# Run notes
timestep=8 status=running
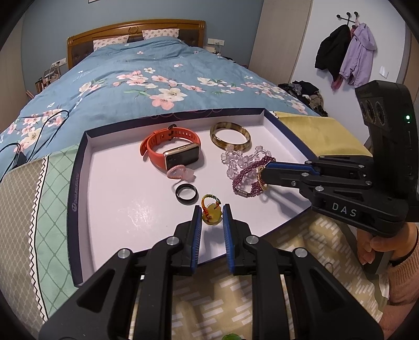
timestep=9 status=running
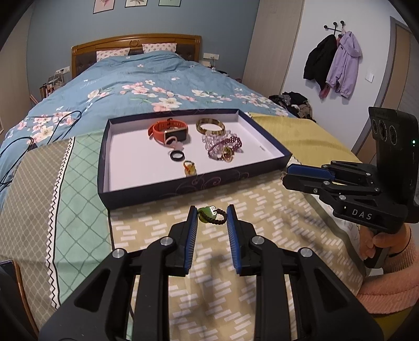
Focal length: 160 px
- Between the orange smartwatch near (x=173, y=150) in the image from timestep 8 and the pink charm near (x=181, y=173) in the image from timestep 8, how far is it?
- approx. 2.5 cm
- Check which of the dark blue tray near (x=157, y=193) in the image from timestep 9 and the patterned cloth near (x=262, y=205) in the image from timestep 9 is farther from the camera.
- the patterned cloth
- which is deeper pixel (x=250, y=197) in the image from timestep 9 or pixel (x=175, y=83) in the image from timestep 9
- pixel (x=175, y=83) in the image from timestep 9
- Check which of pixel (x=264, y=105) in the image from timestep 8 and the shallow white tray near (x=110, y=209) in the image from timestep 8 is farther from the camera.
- pixel (x=264, y=105) in the image from timestep 8
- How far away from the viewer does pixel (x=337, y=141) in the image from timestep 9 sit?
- approx. 45.6 cm
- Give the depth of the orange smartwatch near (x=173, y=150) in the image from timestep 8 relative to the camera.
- approx. 16.6 cm
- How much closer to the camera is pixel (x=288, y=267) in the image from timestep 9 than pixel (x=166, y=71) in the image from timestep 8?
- 64.5 cm
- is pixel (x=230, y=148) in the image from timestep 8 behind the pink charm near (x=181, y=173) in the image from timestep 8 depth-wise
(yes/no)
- yes
